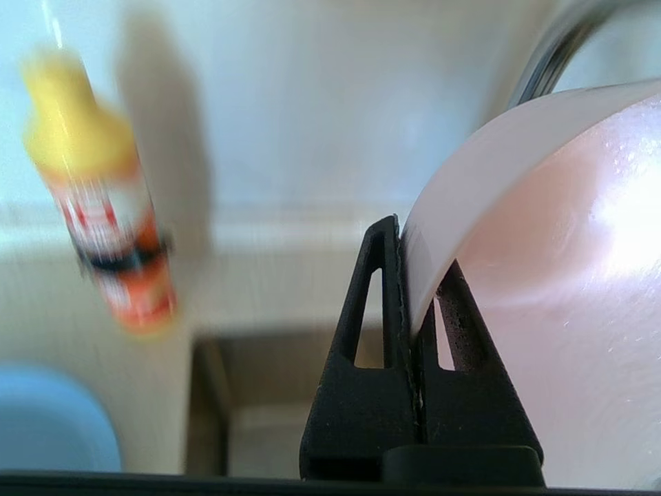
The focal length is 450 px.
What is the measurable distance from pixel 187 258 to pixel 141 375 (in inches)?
5.18

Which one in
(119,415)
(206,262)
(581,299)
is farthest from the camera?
(206,262)

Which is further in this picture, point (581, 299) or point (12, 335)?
point (12, 335)

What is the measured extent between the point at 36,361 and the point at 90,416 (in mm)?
77

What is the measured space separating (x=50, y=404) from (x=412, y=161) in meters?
0.40

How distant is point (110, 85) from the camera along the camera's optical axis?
39.5 cm

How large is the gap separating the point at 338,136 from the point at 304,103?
0.164 ft

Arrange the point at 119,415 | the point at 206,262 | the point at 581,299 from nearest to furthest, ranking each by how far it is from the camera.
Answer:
the point at 581,299 → the point at 119,415 → the point at 206,262

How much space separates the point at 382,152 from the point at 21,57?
1.063 ft

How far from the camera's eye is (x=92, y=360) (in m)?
0.39

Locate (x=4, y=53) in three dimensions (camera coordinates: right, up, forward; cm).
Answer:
(-25.4, 15.2, 36.3)

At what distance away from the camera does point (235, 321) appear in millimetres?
425

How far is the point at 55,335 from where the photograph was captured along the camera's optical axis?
1.306ft

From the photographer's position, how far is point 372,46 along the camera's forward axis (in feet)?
1.29

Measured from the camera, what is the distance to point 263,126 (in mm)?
438

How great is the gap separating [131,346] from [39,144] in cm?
19.5

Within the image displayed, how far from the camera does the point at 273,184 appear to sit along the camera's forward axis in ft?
1.60

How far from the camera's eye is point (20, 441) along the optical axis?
1.117ft

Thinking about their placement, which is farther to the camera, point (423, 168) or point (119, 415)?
point (423, 168)

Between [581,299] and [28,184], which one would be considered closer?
[581,299]

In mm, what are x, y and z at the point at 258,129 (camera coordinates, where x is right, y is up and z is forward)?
(-69, 115, 440)

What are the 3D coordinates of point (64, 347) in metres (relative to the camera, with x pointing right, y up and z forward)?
(-0.226, -0.085, 0.391)

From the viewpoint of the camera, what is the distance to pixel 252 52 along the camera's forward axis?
1.264 feet
